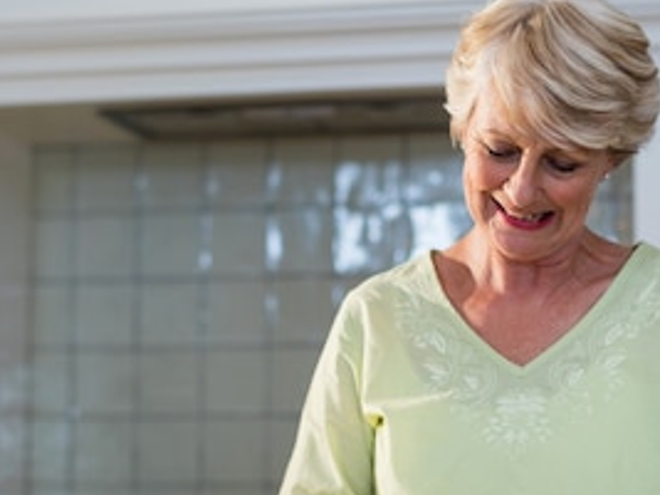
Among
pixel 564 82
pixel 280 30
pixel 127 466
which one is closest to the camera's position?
pixel 564 82

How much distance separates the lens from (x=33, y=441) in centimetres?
396

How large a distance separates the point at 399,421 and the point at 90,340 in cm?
202

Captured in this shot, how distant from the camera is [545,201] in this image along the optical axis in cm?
197

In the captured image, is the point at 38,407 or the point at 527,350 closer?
the point at 527,350

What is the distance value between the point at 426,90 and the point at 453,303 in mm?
1366

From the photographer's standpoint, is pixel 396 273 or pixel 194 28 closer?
pixel 396 273

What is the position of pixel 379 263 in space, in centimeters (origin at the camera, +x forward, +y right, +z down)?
(382, 9, 3)

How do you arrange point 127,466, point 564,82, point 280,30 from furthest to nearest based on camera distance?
point 127,466 → point 280,30 → point 564,82

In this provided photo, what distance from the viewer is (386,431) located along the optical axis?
6.69 feet

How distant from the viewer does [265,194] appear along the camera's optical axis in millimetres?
3896

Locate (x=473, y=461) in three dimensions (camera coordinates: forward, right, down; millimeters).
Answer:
(1980, 140, 209)

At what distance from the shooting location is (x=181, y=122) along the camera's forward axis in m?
3.72

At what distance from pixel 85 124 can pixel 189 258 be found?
1.11 feet

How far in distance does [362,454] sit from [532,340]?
211mm

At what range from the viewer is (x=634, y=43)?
193 centimetres

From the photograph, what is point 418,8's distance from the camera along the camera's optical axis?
10.6 ft

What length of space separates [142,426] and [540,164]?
2096mm

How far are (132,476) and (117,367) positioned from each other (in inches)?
8.4

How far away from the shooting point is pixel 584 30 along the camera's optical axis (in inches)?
75.2

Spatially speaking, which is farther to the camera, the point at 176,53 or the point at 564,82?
the point at 176,53

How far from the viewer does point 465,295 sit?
6.93 ft

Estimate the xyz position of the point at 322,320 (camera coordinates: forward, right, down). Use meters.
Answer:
(3.84, -0.01, 0.14)
